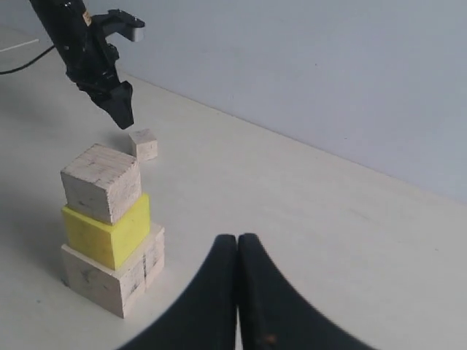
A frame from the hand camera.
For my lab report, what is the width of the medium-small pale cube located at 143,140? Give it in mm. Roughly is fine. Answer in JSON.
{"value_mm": 44}
